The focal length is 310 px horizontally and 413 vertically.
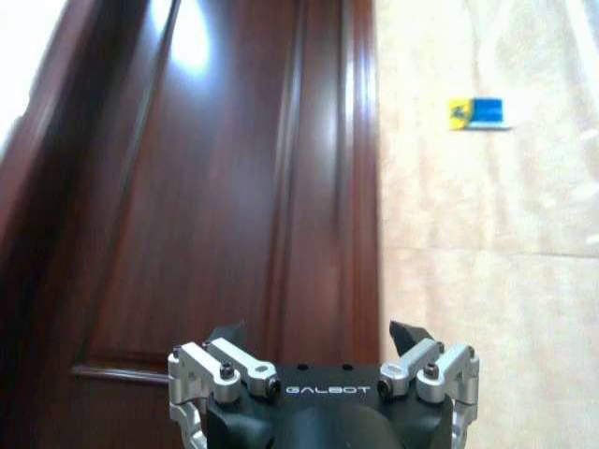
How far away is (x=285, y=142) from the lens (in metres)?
0.80

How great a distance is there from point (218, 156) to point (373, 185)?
42.3 centimetres

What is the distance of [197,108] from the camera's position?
2.837ft

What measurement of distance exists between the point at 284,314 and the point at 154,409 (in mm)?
298

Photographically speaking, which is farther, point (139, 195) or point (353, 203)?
point (139, 195)

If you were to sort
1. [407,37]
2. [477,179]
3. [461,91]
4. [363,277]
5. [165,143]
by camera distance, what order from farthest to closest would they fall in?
1. [165,143]
2. [407,37]
3. [461,91]
4. [477,179]
5. [363,277]

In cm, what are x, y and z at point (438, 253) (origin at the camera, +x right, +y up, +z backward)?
(25.3, -3.5, -56.4)

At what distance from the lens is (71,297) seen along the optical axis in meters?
0.71

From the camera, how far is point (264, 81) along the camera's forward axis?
0.87m

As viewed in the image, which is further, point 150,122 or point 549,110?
point 150,122

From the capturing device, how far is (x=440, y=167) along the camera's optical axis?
622mm

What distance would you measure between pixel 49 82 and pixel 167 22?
15.02 inches

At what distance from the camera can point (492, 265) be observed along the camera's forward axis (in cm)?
54.8

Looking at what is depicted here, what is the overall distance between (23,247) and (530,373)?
3.283ft

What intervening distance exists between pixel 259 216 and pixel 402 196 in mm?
331

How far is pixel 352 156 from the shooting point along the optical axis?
63.0 centimetres

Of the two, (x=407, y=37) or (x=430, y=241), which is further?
(x=407, y=37)

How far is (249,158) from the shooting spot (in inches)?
31.24

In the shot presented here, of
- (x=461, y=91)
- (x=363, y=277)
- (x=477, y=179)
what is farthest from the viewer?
(x=461, y=91)

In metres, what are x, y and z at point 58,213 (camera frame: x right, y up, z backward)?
(-0.596, 0.027, -0.739)

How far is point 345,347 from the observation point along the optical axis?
0.51 metres

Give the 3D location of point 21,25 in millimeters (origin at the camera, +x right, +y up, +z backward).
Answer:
(-803, 434, -871)

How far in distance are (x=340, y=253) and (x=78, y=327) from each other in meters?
0.60
